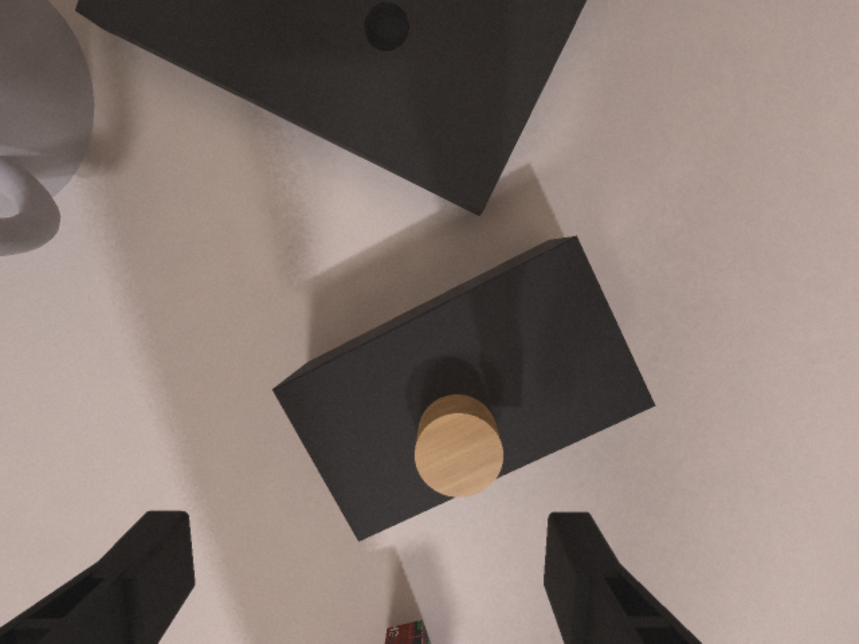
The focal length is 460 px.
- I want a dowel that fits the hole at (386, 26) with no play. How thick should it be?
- 1.5 centimetres
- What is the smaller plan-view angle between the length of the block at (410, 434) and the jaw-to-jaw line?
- 28 degrees
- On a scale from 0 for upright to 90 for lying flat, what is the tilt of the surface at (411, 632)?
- 0 degrees
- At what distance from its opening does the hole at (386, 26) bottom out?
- 0.9 centimetres
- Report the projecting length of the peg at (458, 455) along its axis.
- 1.7 centimetres
